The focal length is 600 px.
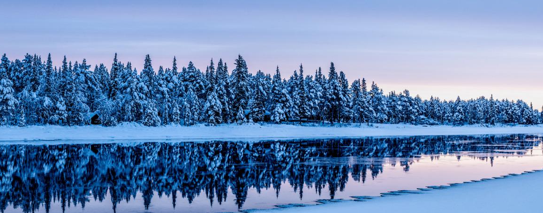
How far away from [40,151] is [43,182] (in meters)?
20.2

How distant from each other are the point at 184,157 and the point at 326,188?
17.1 metres

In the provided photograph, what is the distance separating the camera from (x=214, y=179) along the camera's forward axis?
83.3 feet

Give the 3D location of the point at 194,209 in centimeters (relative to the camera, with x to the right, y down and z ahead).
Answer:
(-219, 294, 1700)

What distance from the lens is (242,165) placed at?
32.9 m

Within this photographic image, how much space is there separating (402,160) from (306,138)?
35.3 meters

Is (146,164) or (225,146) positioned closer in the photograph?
(146,164)

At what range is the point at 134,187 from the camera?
72.9 ft

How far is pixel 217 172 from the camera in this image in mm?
28618

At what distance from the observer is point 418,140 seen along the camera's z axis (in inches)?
2882

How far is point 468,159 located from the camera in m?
39.5

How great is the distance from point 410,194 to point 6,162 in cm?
2213

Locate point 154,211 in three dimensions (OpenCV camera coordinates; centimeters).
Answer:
(-326, 294, 1663)

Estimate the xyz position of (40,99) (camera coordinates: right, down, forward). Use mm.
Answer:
(-30120, -959, 75479)

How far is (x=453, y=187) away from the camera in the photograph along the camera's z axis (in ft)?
73.5

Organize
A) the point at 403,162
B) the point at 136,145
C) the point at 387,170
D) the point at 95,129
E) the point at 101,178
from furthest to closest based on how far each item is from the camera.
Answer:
the point at 95,129, the point at 136,145, the point at 403,162, the point at 387,170, the point at 101,178

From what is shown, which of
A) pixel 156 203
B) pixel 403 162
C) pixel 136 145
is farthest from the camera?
pixel 136 145

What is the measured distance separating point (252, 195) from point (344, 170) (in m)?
10.6

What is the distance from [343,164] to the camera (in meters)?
34.0

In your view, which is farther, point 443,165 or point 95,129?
point 95,129

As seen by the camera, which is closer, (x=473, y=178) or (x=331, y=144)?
(x=473, y=178)

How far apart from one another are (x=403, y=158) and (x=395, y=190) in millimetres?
18286

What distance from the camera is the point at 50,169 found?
1114 inches
